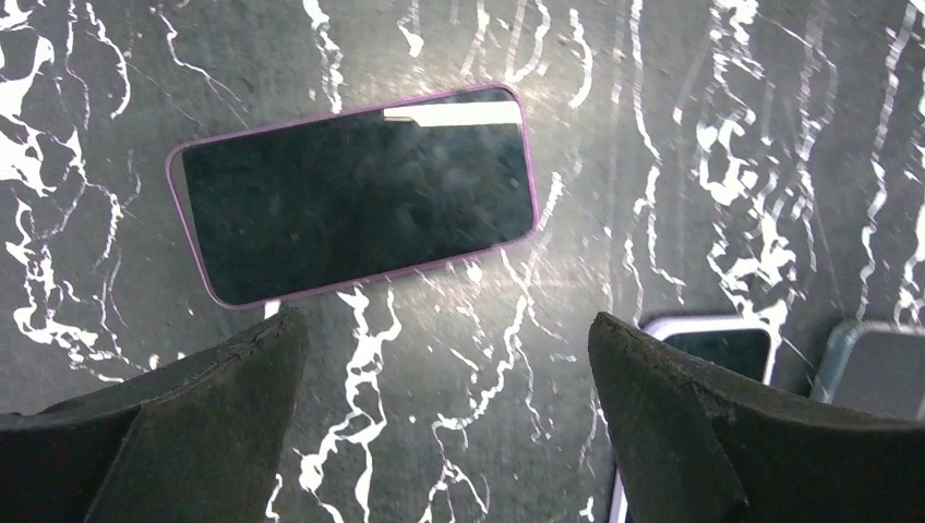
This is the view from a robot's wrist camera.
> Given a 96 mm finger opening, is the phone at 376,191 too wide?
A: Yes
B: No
B
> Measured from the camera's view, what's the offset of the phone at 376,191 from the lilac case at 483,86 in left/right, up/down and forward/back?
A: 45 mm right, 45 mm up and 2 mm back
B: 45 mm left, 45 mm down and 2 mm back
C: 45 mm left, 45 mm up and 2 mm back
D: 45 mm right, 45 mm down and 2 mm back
B
